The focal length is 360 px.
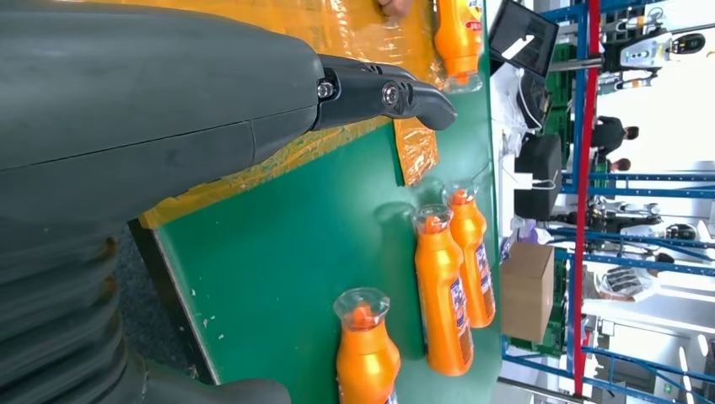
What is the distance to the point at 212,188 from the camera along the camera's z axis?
286 millimetres

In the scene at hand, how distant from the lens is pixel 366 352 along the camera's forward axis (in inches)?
15.79

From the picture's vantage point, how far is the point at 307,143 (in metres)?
0.36
